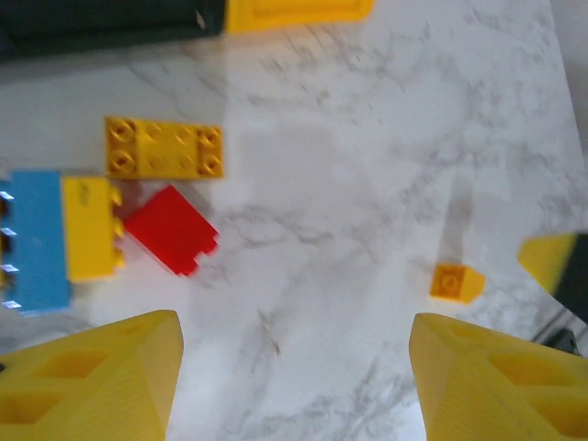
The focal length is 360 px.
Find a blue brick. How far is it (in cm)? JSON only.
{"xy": [37, 241], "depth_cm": 15.7}
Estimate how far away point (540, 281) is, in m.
0.195
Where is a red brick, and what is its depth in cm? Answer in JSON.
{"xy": [172, 229], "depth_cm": 18.6}
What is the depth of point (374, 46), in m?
0.308
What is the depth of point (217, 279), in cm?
22.9
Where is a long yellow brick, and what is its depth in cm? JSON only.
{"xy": [163, 150], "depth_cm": 19.7}
